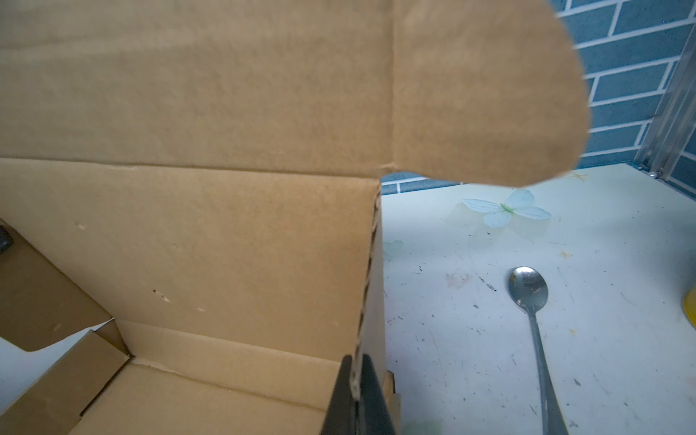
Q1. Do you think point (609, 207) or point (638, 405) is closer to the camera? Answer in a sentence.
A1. Point (609, 207) and point (638, 405) differ in depth, and the closer of them is point (638, 405).

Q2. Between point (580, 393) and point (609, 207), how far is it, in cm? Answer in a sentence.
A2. distance from point (609, 207) to point (580, 393) is roughly 27.6 cm

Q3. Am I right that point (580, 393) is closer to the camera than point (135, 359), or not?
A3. yes

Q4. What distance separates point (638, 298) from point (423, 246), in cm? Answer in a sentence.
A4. Point (638, 298) and point (423, 246) are 21.8 cm apart.

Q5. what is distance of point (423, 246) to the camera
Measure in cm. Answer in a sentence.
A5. From where the picture was taken, point (423, 246) is about 35.9 cm away.

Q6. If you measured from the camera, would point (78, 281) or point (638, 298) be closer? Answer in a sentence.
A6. Comparing how far point (78, 281) and point (638, 298) are from the camera, the nearer is point (78, 281).

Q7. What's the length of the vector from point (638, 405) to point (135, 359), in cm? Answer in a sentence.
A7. The distance separating point (638, 405) and point (135, 359) is roughly 45.2 cm.

